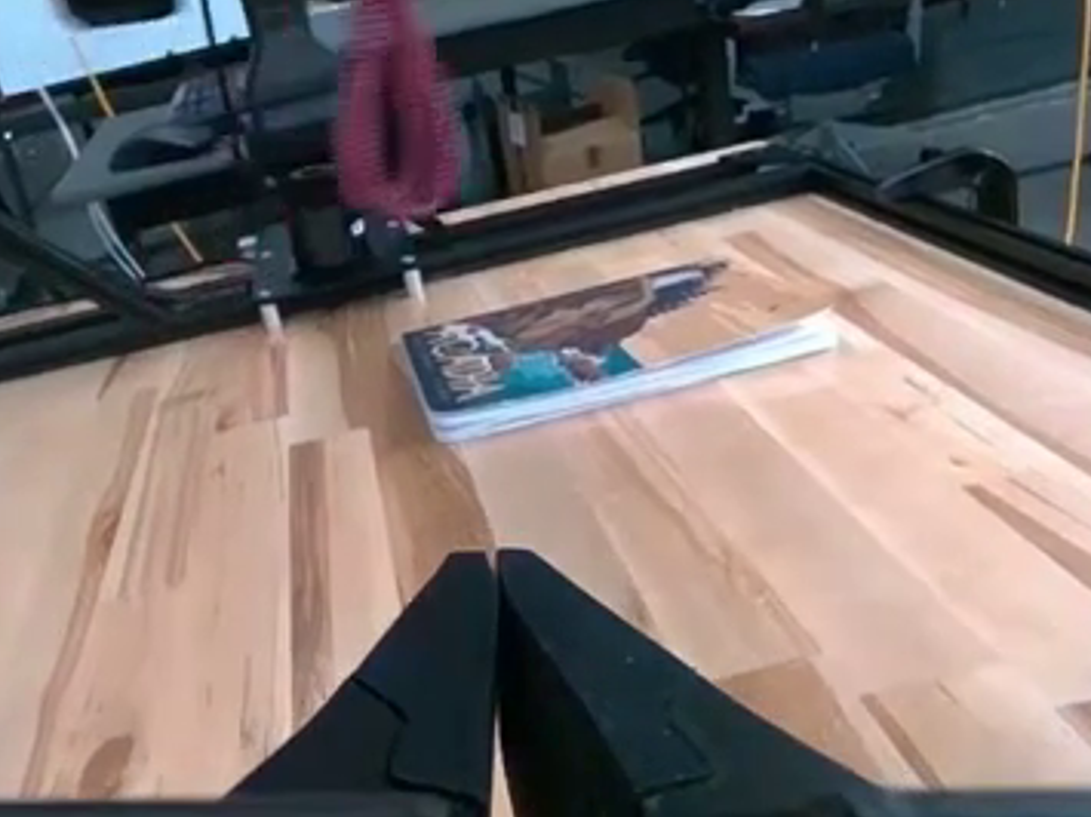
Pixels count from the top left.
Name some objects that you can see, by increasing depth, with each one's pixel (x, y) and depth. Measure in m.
- magazine: [628, 339], 0.545 m
- cardboard box: [603, 136], 3.172 m

